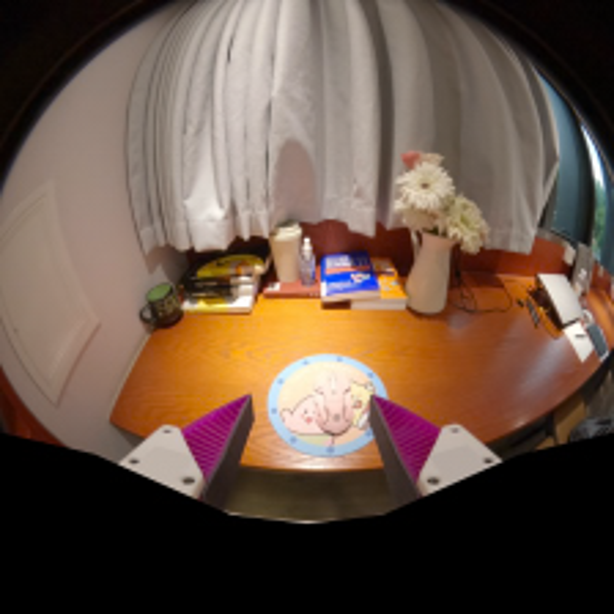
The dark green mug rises ten centimetres from the table.
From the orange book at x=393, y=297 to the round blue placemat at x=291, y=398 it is thirty-five centimetres.
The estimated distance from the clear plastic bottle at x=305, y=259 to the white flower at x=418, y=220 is twenty-nine centimetres.
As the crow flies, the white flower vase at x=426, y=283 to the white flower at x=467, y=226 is nineteen centimetres.
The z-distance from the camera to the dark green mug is fifty-five centimetres.
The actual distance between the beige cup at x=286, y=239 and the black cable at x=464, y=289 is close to fifty-seven centimetres.
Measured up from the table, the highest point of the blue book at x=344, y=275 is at six centimetres.
